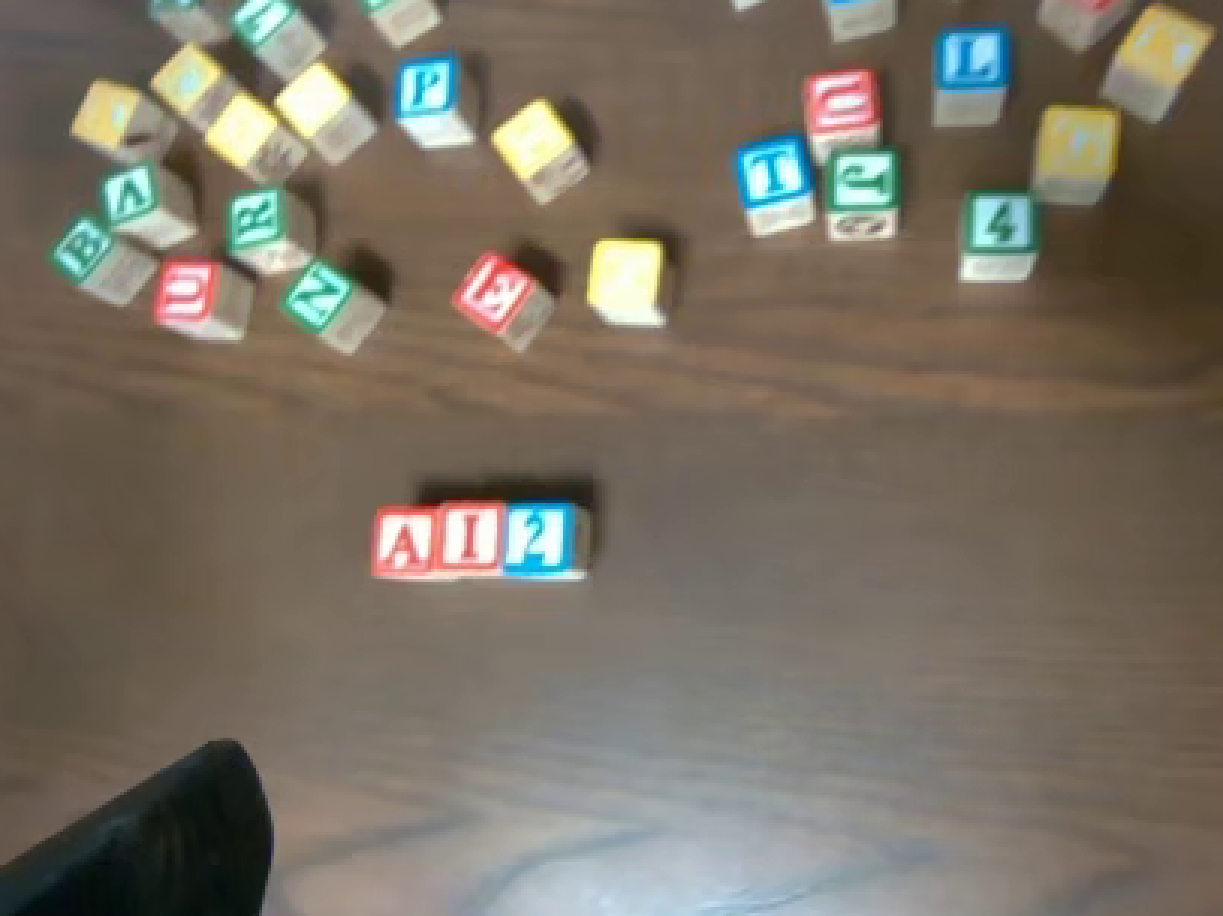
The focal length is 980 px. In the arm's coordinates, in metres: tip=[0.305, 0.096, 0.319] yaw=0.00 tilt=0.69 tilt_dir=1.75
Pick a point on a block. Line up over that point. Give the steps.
Block: pixel (534, 140)
Where the gripper would land: (845, 713)
Error right in the picture ≈ -0.136 m
Error up in the picture ≈ 0.258 m
Picture right, in the arm's axes = (cos(yaw), sin(yaw)) = (cos(0.00), sin(0.00)) = (1.000, 0.000)
Picture up, in the arm's axes = (-sin(yaw), cos(yaw)) = (0.000, 1.000)
Move = error right × picture right + error up × picture up = -0.136 × (1.000, 0.000) + 0.258 × (0.000, 1.000) = (-0.136, 0.258) m
Target = tip + move = (0.305, 0.096) + (-0.136, 0.258) = (0.169, 0.354) m
Distance to move = √((-0.136)² + 0.258²) = 0.292 m
Lined up to begin with (within 0.02 m)? 0.292 ≥ 0.02, so no
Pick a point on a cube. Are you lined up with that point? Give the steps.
Cube: pixel (1164, 49)
Where the gripper would land: (845, 713)
Error right in the picture ≈ 0.145 m
Error up in the picture ≈ 0.277 m
Picture right, in the arm's axes = (cos(yaw), sin(yaw)) = (cos(0.00), sin(0.00)) = (1.000, 0.000)
Picture up, in the arm's axes = (-sin(yaw), cos(yaw)) = (0.000, 1.000)
Move = error right × picture right + error up × picture up = 0.145 × (1.000, 0.000) + 0.277 × (0.000, 1.000) = (0.145, 0.277) m
Target = tip + move = (0.305, 0.096) + (0.145, 0.277) = (0.450, 0.373) m
Distance to move = √(0.145² + 0.277²) = 0.313 m
Lined up (within 0.02 m)? 0.313 ≥ 0.02, so no
